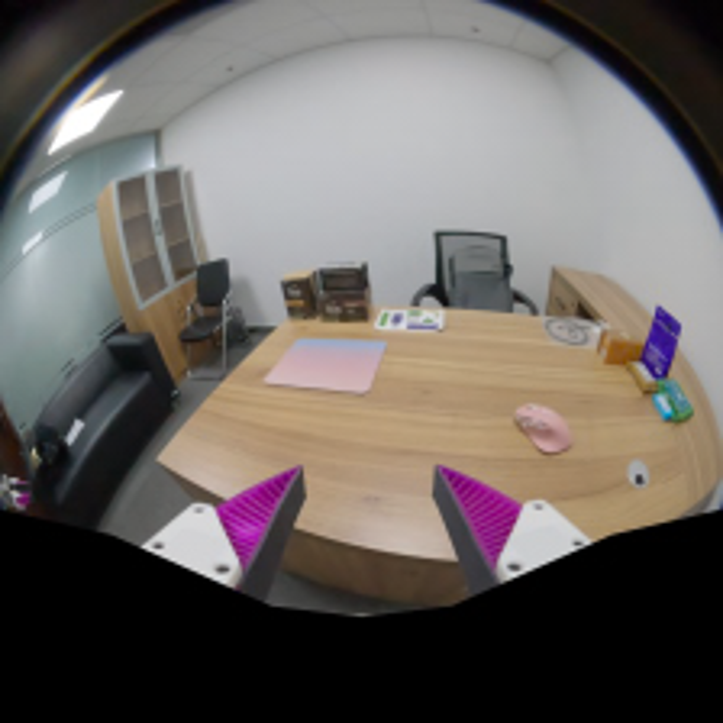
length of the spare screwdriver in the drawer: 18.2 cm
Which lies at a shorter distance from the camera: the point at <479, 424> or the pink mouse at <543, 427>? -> pink mouse at <543, 427>
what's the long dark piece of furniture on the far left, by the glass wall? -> a black sofa
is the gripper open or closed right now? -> it's open, with a wide gap between the two fingers.
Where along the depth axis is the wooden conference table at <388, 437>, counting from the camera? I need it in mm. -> 470
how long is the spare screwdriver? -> the spare screwdriver is 18.2 cm long.
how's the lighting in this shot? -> bright, even indoor lighting
